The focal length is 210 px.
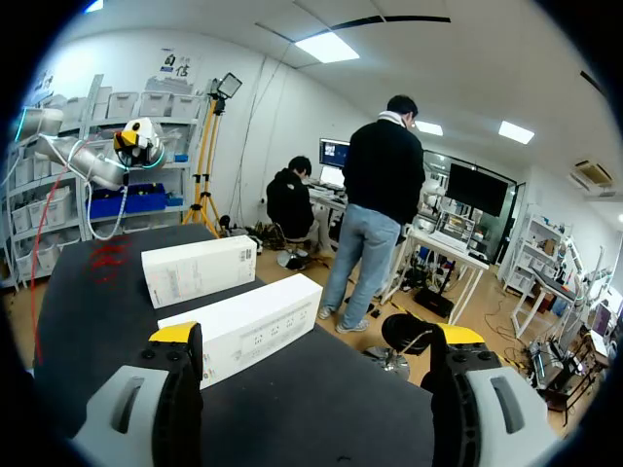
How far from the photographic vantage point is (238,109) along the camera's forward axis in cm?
212.4

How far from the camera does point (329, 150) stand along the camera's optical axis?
2.468 meters

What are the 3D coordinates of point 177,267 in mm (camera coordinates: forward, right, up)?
(344, -283, -59)

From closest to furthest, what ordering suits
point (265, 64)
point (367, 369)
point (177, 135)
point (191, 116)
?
point (367, 369), point (177, 135), point (191, 116), point (265, 64)

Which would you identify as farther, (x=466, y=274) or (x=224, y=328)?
(x=466, y=274)

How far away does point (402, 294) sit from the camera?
6.803 ft

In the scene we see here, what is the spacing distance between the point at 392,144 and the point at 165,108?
6.297ft

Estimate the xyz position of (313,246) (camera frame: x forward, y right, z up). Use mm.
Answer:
(2372, -37, -99)

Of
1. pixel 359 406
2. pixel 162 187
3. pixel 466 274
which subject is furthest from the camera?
pixel 466 274

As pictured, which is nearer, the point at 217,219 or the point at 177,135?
the point at 177,135

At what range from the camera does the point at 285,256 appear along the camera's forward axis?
7.504 feet

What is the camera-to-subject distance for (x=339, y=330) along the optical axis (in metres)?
1.430

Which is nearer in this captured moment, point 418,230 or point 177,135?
point 177,135

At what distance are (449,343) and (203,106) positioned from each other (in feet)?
7.114

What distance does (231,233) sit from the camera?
2087 mm

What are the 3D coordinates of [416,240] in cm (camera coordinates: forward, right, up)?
(154.8, 81.2, -2.2)

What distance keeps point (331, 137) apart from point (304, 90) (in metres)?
1.144

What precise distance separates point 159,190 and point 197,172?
1.421ft

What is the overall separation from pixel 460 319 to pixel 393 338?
1458 mm

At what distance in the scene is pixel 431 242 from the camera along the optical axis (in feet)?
4.771

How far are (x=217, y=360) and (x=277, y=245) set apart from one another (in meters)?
2.451

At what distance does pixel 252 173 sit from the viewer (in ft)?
8.872

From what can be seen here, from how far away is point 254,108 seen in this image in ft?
7.506
